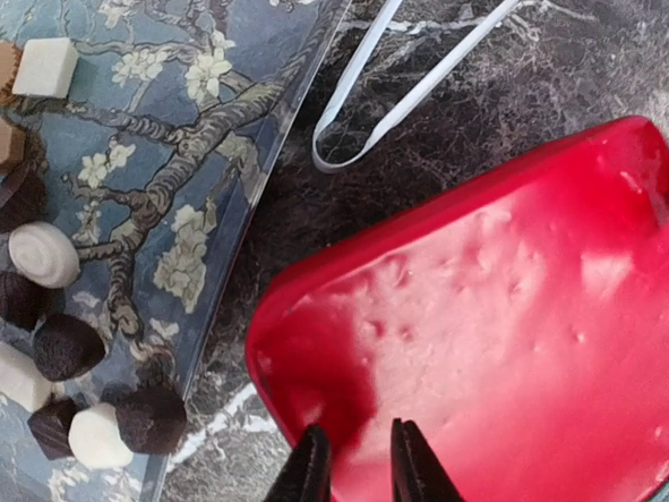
Question: How far ahead along the tool axis is the red box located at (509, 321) from the TCP? I need it in cm. Round it. Leave out the unit.
Answer: 3

Question: is it lined up with the red box within 2 cm or not
Reply YES or NO.
Answer: NO

Question: Which side of the fingers is the chocolate on, and how far over? I need it in cm. Round it.
Answer: left by 12

Question: Along the viewing direction, how far away is the chocolate? I need it in cm. Round it. Leave out the unit.
Answer: 13

